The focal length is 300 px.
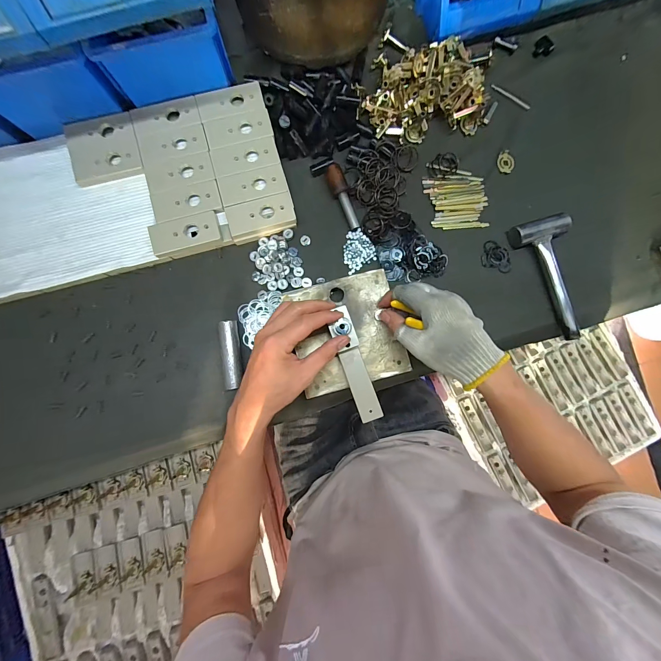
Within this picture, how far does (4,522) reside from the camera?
57.9cm

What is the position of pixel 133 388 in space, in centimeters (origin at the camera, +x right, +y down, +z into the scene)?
(-27.4, 8.0, 42.0)

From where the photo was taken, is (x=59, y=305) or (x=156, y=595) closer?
(x=59, y=305)

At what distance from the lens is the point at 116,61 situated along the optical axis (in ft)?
1.219

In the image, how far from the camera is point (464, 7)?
16.33 inches

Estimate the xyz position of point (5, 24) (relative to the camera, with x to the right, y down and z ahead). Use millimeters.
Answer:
(-283, -266, 263)

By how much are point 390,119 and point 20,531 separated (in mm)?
1002

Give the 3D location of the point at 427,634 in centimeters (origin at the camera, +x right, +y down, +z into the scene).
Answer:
(6.5, 20.5, 20.4)

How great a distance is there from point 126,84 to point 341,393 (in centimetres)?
50.8

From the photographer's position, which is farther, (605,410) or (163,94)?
(605,410)

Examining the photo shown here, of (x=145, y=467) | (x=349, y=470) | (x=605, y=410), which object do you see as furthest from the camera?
(x=605, y=410)

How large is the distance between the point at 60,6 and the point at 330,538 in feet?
2.025

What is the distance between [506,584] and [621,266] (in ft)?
1.543

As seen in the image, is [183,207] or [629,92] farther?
[629,92]

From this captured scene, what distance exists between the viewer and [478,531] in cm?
30.1

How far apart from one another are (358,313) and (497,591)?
0.304 meters

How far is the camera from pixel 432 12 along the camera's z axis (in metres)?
0.432

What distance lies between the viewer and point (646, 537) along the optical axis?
0.252m

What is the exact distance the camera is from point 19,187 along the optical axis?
42.7 cm

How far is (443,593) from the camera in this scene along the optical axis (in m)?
0.227

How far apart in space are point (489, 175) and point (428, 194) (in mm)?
96

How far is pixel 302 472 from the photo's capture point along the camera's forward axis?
0.524 meters

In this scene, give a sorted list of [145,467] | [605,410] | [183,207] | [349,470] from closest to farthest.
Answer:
[183,207] < [349,470] < [145,467] < [605,410]
